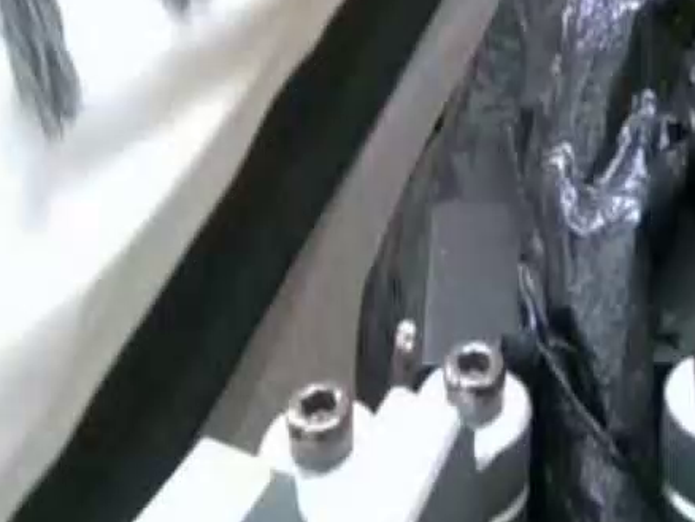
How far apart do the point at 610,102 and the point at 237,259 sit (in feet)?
1.168

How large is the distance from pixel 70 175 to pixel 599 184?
25.4cm

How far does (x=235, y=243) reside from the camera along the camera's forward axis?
0.437 meters

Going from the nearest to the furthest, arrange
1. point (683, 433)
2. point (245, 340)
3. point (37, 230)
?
1. point (683, 433)
2. point (37, 230)
3. point (245, 340)

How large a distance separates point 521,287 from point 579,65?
0.079 ft

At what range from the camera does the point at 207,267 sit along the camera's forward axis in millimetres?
424

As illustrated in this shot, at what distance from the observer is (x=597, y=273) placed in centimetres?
9.3

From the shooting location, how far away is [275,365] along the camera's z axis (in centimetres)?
47.7

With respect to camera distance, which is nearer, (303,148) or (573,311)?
(573,311)

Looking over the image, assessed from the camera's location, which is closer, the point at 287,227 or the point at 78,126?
the point at 78,126

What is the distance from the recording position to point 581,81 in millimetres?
100

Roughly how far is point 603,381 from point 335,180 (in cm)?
41.6

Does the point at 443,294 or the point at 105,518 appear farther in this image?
the point at 105,518

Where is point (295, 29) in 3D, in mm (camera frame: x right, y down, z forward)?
(-27, -95, 424)

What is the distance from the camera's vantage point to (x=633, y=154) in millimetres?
96

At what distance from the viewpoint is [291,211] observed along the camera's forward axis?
0.472 m

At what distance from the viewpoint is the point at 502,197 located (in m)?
0.113

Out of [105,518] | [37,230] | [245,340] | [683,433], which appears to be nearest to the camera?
[683,433]

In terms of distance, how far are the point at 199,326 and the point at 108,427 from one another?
0.205 feet

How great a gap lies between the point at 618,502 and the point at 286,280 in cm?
39.4

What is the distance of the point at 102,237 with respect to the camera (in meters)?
0.322

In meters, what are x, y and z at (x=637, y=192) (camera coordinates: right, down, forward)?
(0.037, -0.007, 0.094)

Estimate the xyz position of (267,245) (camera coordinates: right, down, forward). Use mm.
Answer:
(-44, -8, 459)
